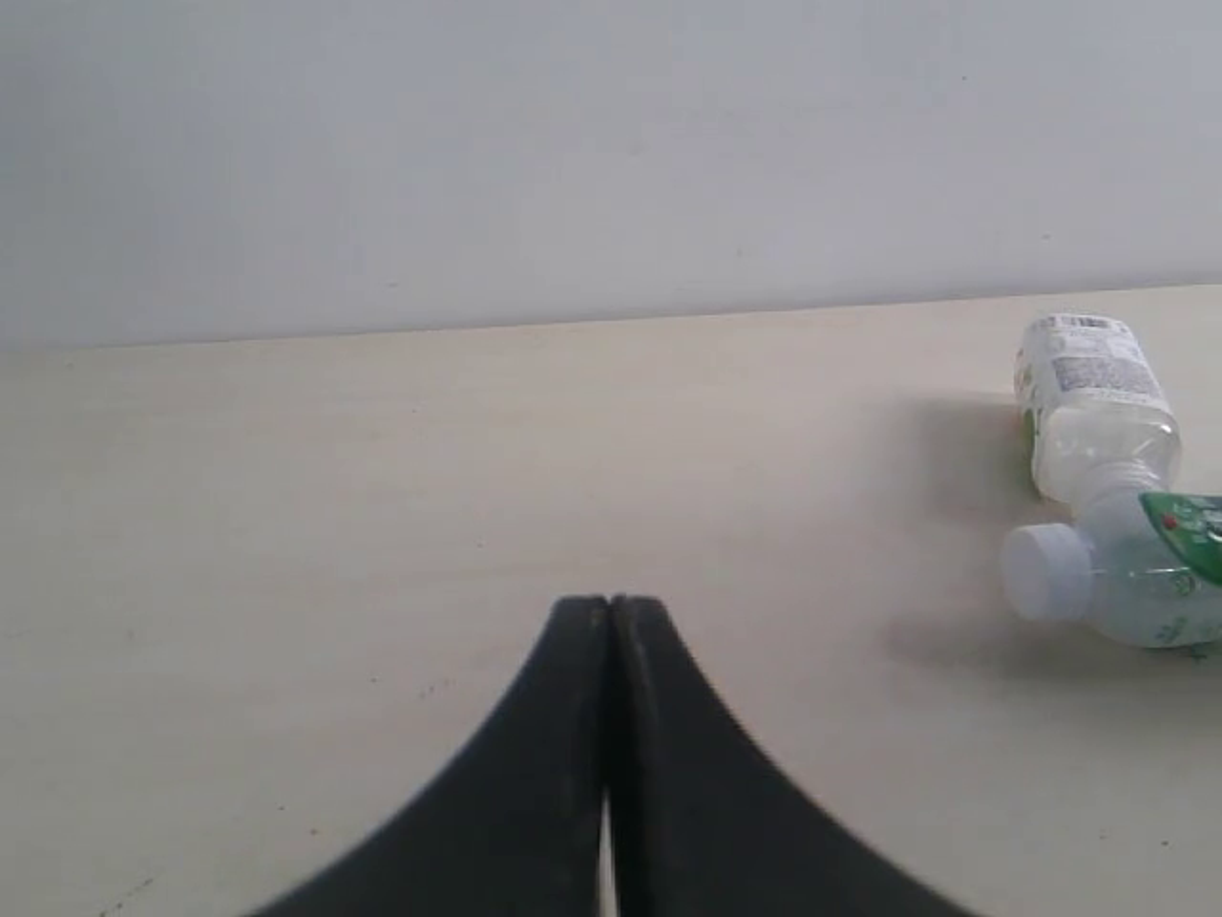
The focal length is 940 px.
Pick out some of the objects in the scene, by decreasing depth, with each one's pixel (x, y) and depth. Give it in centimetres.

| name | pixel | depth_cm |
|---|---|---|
| clear plastic bottle | [1089, 396] | 47.3 |
| clear plastic bottle | [1140, 568] | 37.6 |

